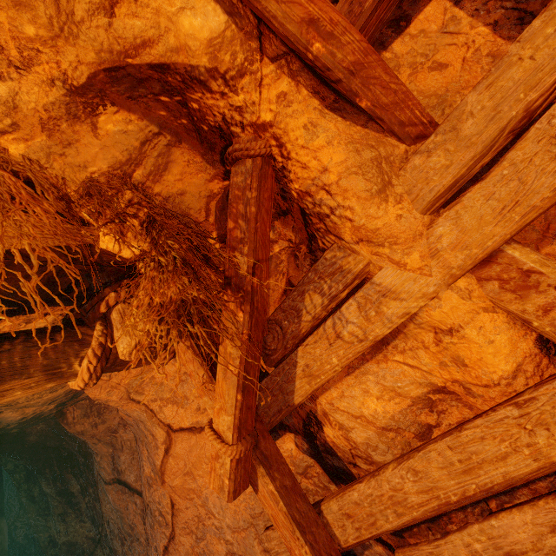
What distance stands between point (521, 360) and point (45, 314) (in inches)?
118

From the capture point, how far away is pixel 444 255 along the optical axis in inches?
46.2

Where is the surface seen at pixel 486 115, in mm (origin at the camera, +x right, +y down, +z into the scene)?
(813, -637, 1087)

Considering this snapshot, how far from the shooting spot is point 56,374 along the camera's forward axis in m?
1.51

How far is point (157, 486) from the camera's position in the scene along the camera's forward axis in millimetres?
2801

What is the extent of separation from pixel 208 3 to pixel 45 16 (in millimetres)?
614

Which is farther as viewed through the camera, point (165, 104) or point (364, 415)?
point (364, 415)

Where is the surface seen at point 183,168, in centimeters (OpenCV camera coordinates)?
(-56, -65, 164)

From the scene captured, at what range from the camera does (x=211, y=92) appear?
4.19 feet

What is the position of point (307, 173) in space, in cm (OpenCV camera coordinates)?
(14, -50, 133)

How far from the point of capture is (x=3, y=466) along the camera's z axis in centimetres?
489

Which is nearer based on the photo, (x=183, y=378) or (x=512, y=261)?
(x=512, y=261)

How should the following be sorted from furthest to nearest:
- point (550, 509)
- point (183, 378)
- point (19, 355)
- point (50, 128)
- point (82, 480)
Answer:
point (82, 480) → point (183, 378) → point (19, 355) → point (50, 128) → point (550, 509)

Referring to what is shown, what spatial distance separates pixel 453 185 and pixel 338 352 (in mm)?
930

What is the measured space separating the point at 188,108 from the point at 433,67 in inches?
47.5

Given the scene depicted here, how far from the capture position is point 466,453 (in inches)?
44.6

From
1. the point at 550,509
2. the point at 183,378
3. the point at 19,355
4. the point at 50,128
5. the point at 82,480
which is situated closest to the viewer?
the point at 550,509

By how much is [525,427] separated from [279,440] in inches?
61.9

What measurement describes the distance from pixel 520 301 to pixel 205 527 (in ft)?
9.94

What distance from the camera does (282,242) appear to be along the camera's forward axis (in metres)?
1.78

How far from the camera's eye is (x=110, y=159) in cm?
145

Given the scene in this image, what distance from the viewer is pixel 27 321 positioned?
2139 millimetres

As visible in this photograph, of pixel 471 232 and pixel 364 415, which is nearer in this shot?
pixel 471 232
